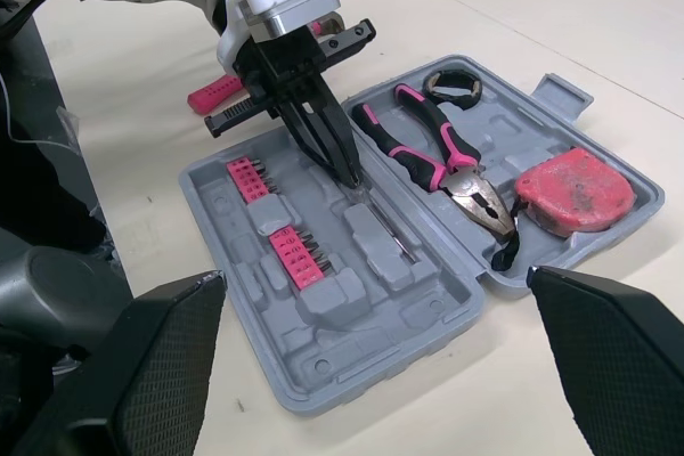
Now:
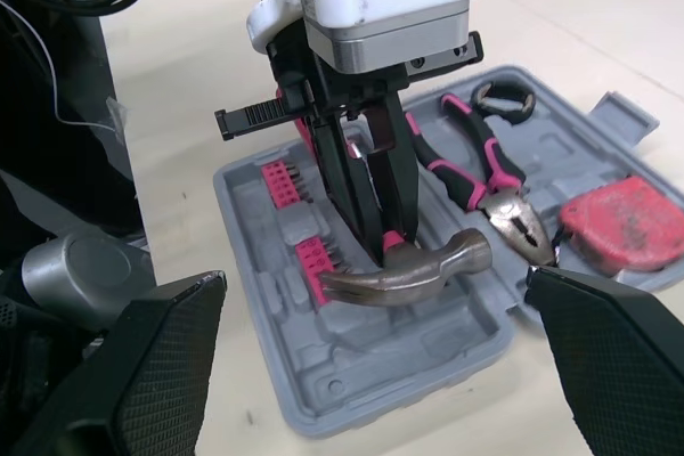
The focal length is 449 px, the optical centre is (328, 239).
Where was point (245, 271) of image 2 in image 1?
[222, 264]
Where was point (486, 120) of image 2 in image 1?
[439, 106]
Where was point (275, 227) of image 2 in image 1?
[246, 221]
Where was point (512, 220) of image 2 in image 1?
[472, 196]
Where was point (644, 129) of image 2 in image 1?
[581, 104]
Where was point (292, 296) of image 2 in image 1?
[271, 284]
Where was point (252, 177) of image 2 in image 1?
[217, 175]
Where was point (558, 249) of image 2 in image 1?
[516, 219]
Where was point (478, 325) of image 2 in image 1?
[450, 294]
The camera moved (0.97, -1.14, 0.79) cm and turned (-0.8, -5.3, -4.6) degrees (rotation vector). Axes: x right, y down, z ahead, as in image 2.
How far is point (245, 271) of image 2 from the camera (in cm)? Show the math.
Same point in image 1: (222, 264)
Lens distortion: small
Corrected for the turn = (222, 264) rotated by (0.8, 5.3, 4.6) degrees = (264, 251)
Parallax in y = 251 - 271 = -20 px
Pixels from centre = 251 - 239 = 12 px
Depth = (focal length * move down - pixels from centre * move ahead) / parallax = (449 * (-1.14) - 12 * 0.79) / (-20) = (-511.86 - 9.48) / (-20) = -521.34 / (-20) = 26.1 cm
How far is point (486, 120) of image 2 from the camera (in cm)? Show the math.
Same point in image 1: (439, 106)
Lens distortion: small
Corrected for the turn = (439, 106) rotated by (0.8, 5.3, 4.6) degrees = (496, 107)
Parallax in y = 107 - 120 = -13 px
Pixels from centre = 107 - 239 = -132 px
Depth = (focal length * move down - pixels from centre * move ahead) / parallax = (449 * (-1.14) - (-132) * 0.79) / (-13) = (-511.86 - (-104.28)) / (-13) = -407.58 / (-13) = 31.4 cm
